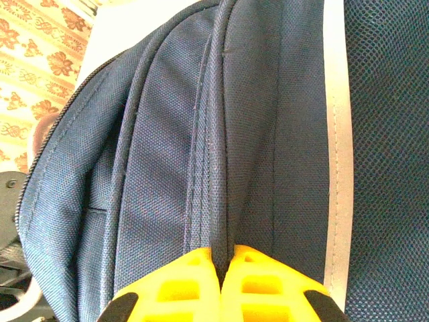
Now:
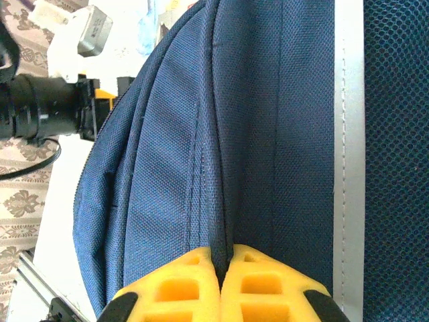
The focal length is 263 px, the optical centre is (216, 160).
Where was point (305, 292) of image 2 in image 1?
on the gripper
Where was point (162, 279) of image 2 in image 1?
on the gripper
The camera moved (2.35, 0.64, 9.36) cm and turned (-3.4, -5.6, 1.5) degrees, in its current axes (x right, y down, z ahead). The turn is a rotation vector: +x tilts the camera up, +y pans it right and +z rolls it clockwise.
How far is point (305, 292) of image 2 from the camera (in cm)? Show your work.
Same point in image 1: it moves with the camera, so can't triangulate
Depth by eye ~ 6.1 cm
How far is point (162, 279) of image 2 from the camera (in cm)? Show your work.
Same point in image 1: it moves with the camera, so can't triangulate
Depth by eye ~ 6.9 cm
